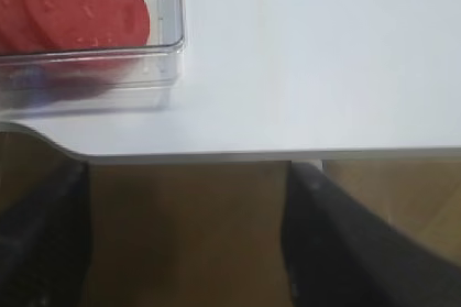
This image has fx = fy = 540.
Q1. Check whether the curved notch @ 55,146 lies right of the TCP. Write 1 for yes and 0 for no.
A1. 0

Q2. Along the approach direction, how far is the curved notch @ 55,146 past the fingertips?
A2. Roughly 8.0 inches.

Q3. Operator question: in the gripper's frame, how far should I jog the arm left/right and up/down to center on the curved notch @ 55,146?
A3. 3.3 inches left / 3.6 inches down.

